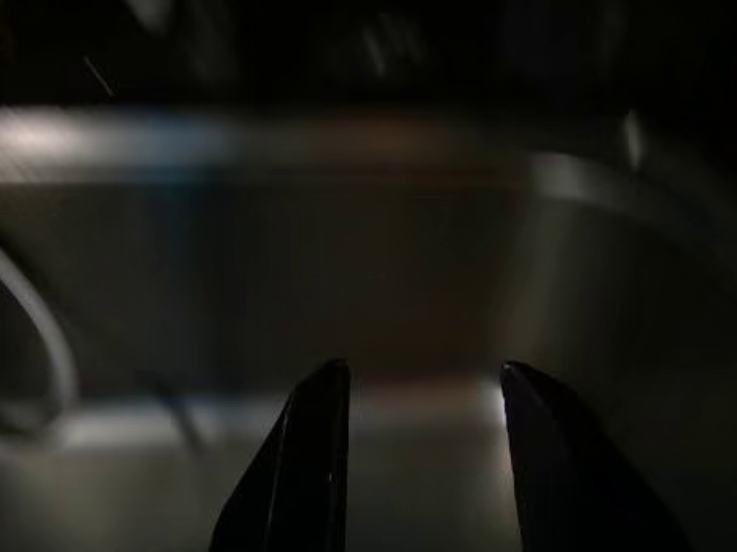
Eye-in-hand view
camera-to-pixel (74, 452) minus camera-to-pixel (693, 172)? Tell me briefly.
My estimate is 75 mm.
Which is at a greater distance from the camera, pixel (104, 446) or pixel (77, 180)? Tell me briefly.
Pixel (104, 446), I'd say.
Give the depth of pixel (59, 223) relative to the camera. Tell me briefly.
Close to 347 mm.
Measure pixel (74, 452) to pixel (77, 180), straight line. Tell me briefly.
Best guess: 173 mm.
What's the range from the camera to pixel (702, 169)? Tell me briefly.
Somewhere near 320 mm.
